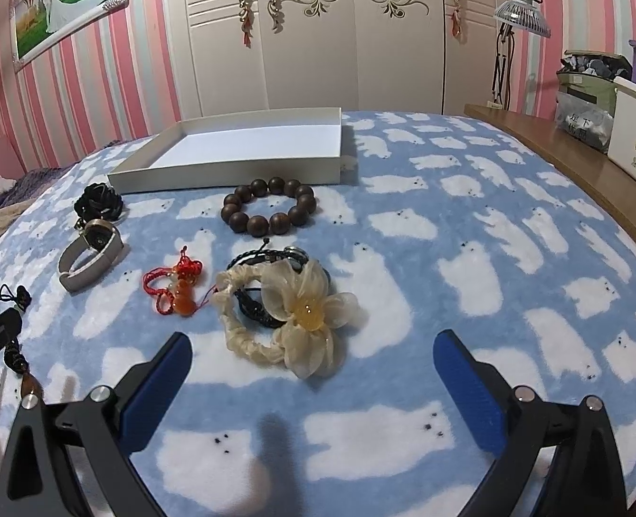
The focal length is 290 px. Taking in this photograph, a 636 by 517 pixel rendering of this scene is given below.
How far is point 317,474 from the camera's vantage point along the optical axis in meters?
0.11

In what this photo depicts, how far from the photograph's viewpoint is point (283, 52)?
0.99 metres

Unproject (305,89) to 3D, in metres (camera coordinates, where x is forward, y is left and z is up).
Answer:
(1.110, 0.052, 0.729)

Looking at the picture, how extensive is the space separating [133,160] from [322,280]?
399mm

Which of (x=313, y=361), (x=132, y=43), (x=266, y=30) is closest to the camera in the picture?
(x=313, y=361)

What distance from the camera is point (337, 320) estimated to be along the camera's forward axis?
17.0 cm

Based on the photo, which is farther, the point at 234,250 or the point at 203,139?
the point at 203,139

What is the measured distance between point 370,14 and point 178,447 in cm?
138.6

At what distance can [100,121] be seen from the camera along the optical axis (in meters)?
1.56

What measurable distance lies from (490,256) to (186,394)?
0.816ft

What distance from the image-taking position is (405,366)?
15.7cm

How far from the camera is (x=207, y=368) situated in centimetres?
15.8

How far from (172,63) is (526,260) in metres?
2.06

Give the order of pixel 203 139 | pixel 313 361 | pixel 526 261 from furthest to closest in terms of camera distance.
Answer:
pixel 203 139
pixel 526 261
pixel 313 361

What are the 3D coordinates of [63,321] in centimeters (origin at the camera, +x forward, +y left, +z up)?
(17.9, 22.1, -5.8)

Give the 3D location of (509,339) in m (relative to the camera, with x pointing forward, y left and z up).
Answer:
(0.160, -0.128, -0.055)

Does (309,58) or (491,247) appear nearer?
(491,247)

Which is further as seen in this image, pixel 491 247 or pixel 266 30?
pixel 266 30

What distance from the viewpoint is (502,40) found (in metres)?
0.74

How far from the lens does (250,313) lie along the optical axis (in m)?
0.19

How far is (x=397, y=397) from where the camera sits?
14.2 cm

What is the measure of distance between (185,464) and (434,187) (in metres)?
0.34

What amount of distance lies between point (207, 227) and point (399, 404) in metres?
0.23
